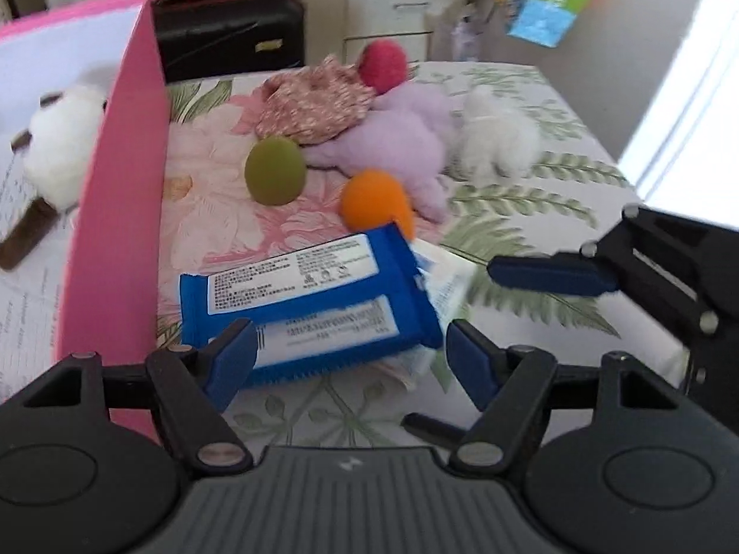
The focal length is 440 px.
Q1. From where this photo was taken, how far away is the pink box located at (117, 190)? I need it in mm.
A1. 188 mm.

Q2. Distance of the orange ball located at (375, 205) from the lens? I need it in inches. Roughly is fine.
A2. 10 in.

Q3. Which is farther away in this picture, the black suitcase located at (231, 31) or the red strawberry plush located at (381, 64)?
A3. The black suitcase.

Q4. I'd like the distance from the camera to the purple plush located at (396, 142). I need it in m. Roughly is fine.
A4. 0.29 m.

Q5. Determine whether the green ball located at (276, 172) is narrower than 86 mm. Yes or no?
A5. Yes.

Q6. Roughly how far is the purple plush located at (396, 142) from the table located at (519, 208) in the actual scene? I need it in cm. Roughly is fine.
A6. 10 cm.

